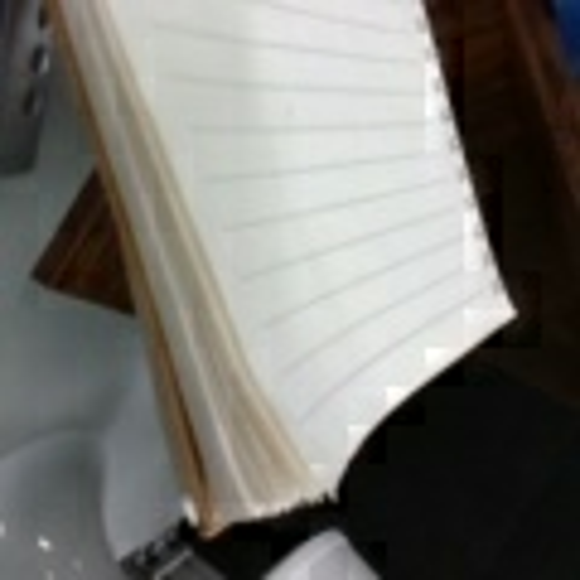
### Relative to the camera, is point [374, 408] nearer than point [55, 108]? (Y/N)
Y

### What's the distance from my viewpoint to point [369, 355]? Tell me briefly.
5.7 inches, roughly.

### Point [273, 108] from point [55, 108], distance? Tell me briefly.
approx 7.0 inches

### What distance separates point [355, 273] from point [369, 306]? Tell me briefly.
0.3 inches or so.

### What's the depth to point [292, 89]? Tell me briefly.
I'd estimate 5.6 inches.

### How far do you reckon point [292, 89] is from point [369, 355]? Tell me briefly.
About 2.1 inches, straight-line.

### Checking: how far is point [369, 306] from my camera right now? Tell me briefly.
It's about 5.9 inches away.

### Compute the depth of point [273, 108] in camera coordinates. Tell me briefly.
Roughly 5.4 inches from the viewpoint.

